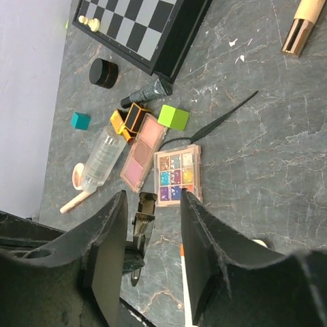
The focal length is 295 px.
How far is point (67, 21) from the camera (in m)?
0.778
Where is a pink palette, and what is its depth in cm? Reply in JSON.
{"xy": [143, 151], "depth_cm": 41.3}
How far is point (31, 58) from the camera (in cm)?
73.5
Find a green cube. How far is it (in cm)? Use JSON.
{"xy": [173, 117], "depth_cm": 35.3}
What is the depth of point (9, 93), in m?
0.712
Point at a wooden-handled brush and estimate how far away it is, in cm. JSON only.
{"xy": [301, 23], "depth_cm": 25.5}
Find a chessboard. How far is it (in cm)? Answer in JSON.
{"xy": [141, 28], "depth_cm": 39.6}
